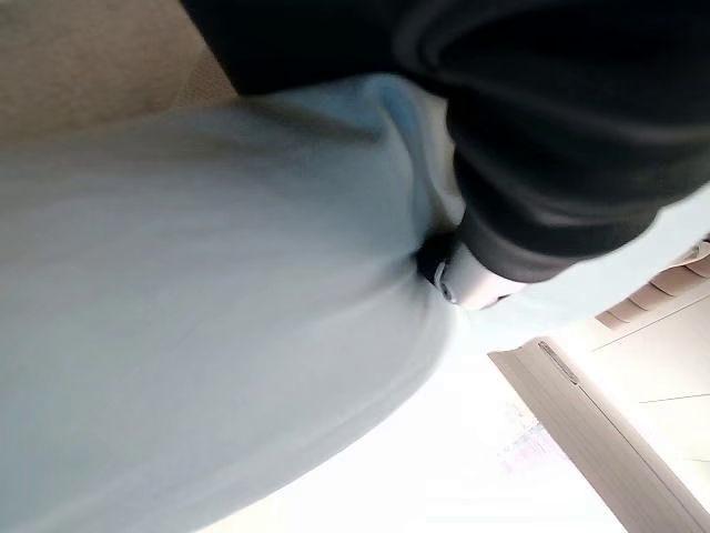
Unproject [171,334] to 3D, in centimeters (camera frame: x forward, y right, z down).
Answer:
(11.5, -6.3, 1.6)

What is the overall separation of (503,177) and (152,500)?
15.1 centimetres

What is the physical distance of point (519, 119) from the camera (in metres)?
0.068

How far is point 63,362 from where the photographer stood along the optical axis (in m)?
0.104

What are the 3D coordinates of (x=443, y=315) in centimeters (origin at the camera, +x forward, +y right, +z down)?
(15.8, 3.7, 1.3)

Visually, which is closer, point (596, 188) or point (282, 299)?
point (596, 188)

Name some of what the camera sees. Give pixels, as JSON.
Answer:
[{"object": "cloth", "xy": [221, 311]}]

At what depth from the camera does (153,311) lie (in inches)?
4.42

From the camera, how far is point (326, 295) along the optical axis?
5.21 inches

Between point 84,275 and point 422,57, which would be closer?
point 422,57

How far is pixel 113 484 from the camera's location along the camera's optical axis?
0.114 metres

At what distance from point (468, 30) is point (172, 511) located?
0.556ft

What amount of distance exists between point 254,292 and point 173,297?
0.025 meters

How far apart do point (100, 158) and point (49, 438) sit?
0.282 ft

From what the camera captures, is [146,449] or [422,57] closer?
[422,57]

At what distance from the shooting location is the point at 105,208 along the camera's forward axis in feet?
0.349

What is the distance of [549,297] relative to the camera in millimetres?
170

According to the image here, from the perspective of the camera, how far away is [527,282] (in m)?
0.105
